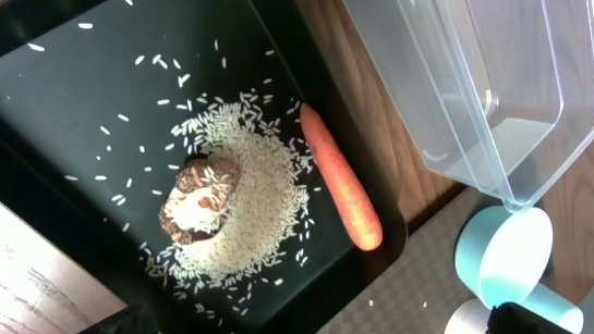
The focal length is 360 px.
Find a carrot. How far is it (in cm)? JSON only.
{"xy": [352, 202], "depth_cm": 28.7}
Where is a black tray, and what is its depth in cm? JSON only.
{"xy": [52, 93], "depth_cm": 19.7}
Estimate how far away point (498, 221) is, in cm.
36.9
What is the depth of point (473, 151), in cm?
25.7
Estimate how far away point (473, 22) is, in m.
0.32
